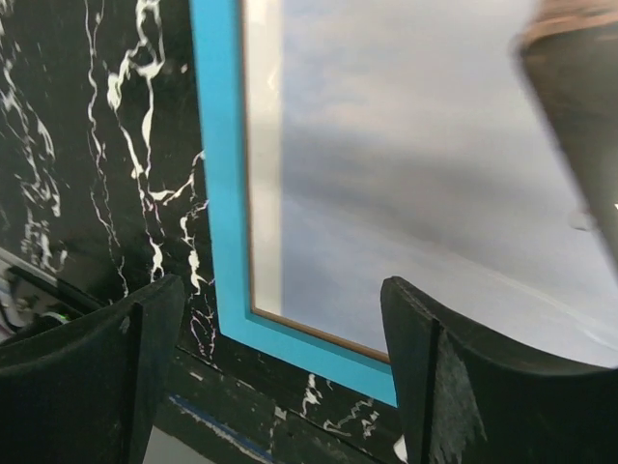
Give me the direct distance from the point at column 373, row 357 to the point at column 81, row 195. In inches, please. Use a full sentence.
A straight line from the point at column 373, row 357 to the point at column 81, row 195 would be 9.2 inches long.

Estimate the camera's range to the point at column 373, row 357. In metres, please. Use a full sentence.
The camera sees the point at column 373, row 357 at a depth of 0.221 metres.

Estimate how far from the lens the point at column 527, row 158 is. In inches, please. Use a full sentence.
The camera is separated from the point at column 527, row 158 by 5.8 inches.

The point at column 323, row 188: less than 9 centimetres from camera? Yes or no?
no

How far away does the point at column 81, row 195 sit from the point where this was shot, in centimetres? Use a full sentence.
Along the camera's viewing axis, the point at column 81, row 195 is 30.0 centimetres out.

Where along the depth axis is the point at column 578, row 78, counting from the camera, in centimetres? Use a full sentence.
Relative to the camera, the point at column 578, row 78 sits at a depth of 13.3 centimetres.

